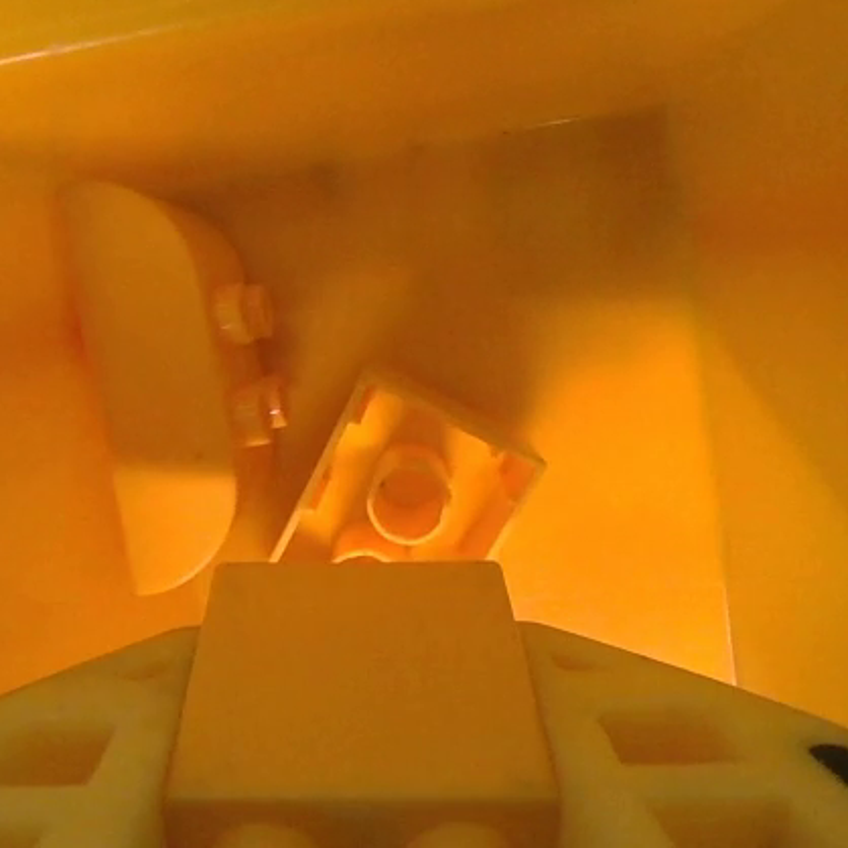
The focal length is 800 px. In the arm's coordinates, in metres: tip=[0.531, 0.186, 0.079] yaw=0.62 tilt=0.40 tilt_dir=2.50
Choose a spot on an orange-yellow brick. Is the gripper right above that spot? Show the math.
Orange-yellow brick: at (362, 686)
Spot straight below the gripper: (356, 662)
Error right in the picture ≈ 0.002 m
Error up in the picture ≈ 0.007 m, after correcting for the viewing angle (in raw pixels, the point is below the landing spot)
Picture right, in the arm's axes = (cos(yaw), sin(yaw)) = (cos(0.62), sin(0.62)) = (0.814, 0.581)
Picture up, in the arm's axes = (-sin(yaw), cos(yaw)) = (-0.581, 0.814)
Move = error right × picture right + error up × picture up = 0.002 × (0.814, 0.581) + 0.007 × (-0.581, 0.814) = (-0.002, 0.007) m
Goal = tip + move = (0.531, 0.186) + (-0.002, 0.007) = (0.529, 0.193) m
Length of the move = √((-0.002)² + 0.007²) = 0.007 m
Lined up (within 0.02 m)? 0.007 < 0.02, so yes
